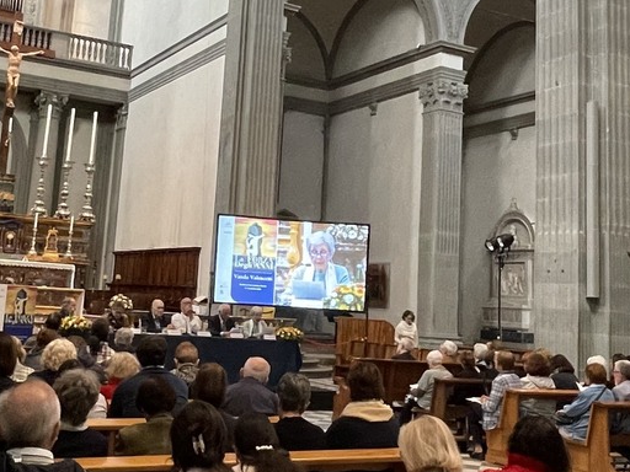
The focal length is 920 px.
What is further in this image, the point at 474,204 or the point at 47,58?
the point at 474,204

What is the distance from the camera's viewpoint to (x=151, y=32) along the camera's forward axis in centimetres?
1906

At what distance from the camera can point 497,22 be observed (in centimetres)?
2219

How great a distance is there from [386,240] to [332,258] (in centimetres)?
571

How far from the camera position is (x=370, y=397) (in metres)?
4.77

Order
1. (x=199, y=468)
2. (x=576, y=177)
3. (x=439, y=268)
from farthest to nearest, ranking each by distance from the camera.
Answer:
(x=439, y=268)
(x=576, y=177)
(x=199, y=468)

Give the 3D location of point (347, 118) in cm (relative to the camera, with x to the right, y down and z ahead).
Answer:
(76, -274, 2124)

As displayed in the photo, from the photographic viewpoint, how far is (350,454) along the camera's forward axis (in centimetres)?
432

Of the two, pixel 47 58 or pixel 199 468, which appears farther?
pixel 47 58

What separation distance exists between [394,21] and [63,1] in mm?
7443

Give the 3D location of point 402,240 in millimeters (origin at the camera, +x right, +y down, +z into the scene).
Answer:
(1758, 67, 18616)

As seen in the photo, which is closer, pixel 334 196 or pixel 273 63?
pixel 273 63

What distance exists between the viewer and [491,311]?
21.8 m

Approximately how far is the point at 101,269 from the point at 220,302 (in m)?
7.31

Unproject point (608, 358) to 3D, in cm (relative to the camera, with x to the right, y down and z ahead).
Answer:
(299, 123, 970)

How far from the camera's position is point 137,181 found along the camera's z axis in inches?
741

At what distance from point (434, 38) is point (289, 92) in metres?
4.53

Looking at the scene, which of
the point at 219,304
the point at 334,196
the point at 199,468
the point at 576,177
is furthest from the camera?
the point at 334,196

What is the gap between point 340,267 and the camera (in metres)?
13.6

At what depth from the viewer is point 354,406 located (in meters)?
4.70

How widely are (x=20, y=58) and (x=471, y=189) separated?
11.5 meters

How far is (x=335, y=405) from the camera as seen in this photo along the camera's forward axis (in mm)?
10630

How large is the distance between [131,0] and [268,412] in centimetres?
1685
